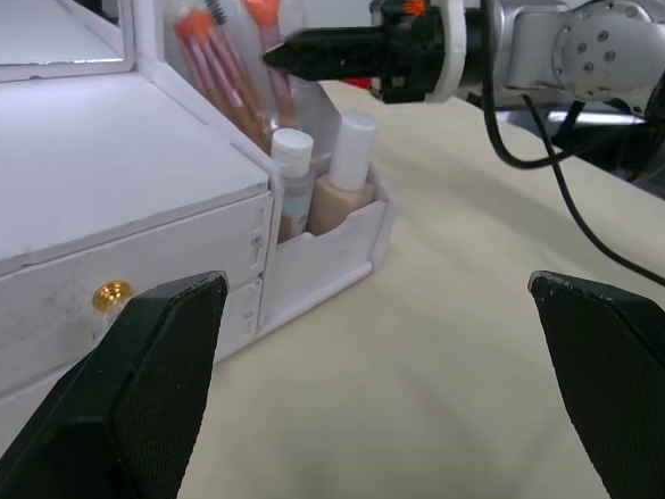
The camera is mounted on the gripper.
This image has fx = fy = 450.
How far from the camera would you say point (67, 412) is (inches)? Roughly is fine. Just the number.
2
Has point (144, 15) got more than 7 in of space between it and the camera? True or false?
True
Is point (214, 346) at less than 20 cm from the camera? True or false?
True
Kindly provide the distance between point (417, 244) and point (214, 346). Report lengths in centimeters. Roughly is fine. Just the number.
31
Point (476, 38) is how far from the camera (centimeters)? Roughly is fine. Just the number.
27
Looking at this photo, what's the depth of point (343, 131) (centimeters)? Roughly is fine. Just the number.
26
